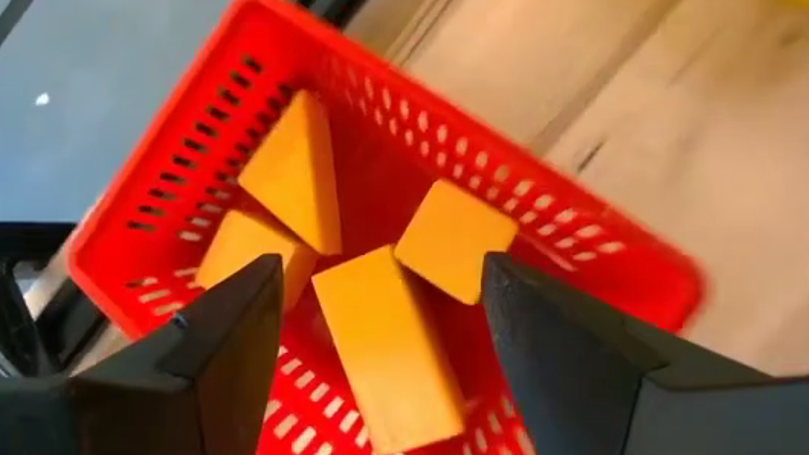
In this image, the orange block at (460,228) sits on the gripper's right.
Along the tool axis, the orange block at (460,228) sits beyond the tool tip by 0.040 m.
